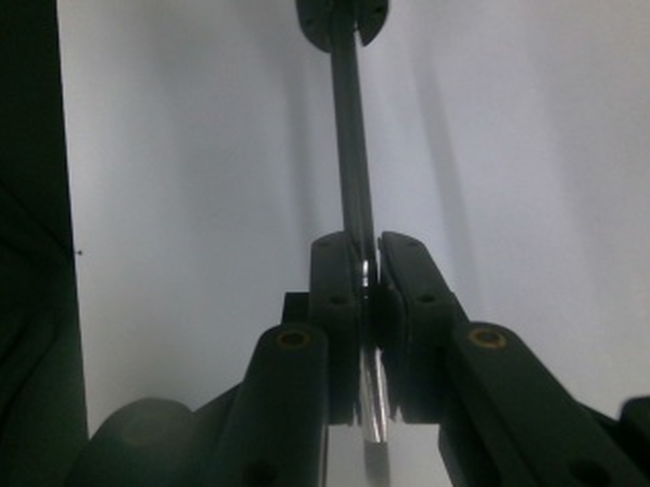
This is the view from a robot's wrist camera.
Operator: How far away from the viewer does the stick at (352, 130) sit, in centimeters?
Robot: Its depth is about 10.3 cm.
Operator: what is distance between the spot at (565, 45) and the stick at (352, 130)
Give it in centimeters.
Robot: Looks like 12.7 cm.
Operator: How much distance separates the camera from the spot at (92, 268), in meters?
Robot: Roughly 0.176 m from the viewpoint.
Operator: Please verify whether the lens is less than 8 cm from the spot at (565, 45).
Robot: Nope.
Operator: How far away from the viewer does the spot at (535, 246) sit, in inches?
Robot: Around 6.7 in.
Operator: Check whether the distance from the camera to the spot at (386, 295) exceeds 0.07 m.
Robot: Yep.
